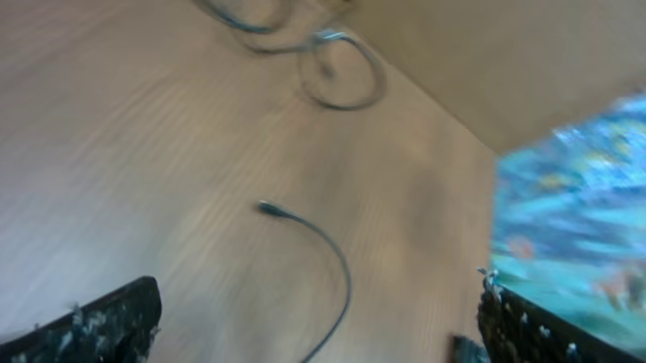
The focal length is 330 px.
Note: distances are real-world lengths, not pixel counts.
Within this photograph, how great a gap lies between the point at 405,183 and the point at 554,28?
31.4 centimetres

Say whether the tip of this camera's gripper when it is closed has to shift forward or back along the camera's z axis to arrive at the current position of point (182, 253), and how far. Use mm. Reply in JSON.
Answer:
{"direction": "forward", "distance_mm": 216}

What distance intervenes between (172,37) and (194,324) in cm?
32.6

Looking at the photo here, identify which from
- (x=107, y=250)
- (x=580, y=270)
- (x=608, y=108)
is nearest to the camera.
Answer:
(x=107, y=250)

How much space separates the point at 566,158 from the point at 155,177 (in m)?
0.726

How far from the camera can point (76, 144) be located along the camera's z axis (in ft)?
0.987

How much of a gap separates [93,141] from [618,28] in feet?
2.185

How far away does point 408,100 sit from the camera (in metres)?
0.589

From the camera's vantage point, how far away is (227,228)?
1.121 ft

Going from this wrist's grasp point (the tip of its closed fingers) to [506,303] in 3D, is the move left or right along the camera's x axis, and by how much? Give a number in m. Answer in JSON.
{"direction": "right", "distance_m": 0.047}

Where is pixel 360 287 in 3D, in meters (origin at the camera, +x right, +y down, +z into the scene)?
(0.044, 0.128, 0.395)

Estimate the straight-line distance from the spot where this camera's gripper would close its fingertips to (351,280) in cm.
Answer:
31.1

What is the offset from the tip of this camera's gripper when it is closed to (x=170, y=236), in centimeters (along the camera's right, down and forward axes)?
(-14.6, 1.8, 21.6)

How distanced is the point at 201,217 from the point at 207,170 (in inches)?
2.07

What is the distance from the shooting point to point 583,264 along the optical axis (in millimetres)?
864

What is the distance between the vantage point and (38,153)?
0.284 metres

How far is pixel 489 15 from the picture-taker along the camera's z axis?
49.7 centimetres

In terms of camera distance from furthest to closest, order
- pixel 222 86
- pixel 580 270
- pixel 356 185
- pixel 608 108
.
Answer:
pixel 580 270
pixel 608 108
pixel 356 185
pixel 222 86

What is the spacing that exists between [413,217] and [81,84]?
1.419 feet

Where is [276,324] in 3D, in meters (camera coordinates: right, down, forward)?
(-0.049, 0.143, 0.330)

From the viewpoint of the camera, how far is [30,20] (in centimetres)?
32.2

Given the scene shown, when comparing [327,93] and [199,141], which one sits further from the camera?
[327,93]

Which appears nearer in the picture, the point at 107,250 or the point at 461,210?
the point at 107,250

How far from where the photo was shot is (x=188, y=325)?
0.957 feet

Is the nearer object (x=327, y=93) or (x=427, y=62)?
(x=327, y=93)

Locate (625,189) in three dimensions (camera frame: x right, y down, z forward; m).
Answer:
(0.602, 0.014, 0.650)

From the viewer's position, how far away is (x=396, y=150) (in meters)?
0.521
